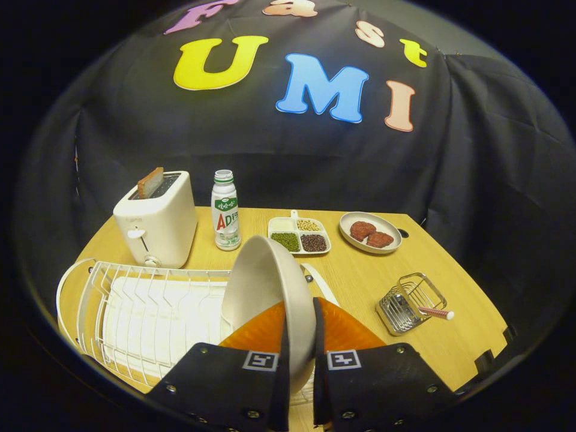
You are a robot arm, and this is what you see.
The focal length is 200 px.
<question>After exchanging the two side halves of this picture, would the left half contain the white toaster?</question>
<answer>no</answer>
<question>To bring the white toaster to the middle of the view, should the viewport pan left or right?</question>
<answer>left</answer>
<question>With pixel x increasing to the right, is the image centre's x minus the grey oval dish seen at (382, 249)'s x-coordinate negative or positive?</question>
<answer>negative</answer>
